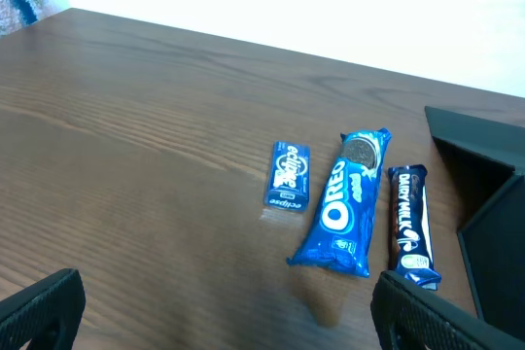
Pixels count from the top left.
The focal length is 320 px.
Teleop check — nudging the hand 0.052 m forward, would it still be short of the Cadbury Dairy Milk bar at (x=412, y=251)? True or false?
true
From the tips of the fingers, how far forward along the approach axis is the Oreo packet at (x=334, y=247)? (in m)
about 0.116 m
Would you need to slide right to line up with the Oreo packet at (x=334, y=247)? True or false?
true
In this picture, the Cadbury Dairy Milk bar at (x=412, y=251) is left of the gripper or right?
right
